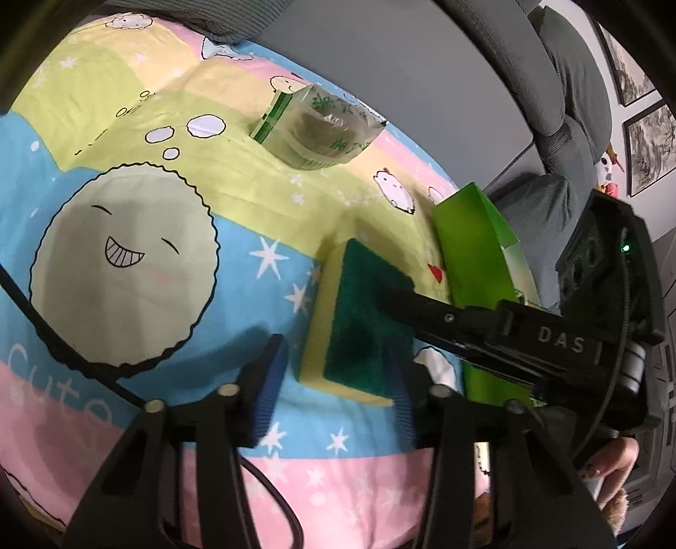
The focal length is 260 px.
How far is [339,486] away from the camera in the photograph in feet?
0.356

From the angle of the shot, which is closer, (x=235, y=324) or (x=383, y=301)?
(x=235, y=324)

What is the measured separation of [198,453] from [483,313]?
4.56 inches

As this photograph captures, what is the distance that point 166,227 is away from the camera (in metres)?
0.114

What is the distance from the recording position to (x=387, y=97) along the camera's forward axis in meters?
0.453

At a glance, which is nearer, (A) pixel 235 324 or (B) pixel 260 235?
(A) pixel 235 324

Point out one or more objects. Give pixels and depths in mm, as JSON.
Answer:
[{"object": "sponge", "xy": [358, 325], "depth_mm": 134}]

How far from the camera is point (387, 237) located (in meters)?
0.236

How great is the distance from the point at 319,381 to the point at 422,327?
60 millimetres

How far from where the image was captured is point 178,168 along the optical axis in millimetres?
129

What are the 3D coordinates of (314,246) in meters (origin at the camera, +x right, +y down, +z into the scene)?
(-0.018, -0.020, 0.176)

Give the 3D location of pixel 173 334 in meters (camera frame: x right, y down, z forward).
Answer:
(-0.075, 0.026, 0.097)

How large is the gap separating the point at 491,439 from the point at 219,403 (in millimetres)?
89

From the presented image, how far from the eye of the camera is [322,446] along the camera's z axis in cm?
11.5

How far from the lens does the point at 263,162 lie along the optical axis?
0.178m

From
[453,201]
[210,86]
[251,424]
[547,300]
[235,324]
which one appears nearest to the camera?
[251,424]

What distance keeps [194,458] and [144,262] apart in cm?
9.4

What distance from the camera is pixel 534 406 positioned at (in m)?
0.156
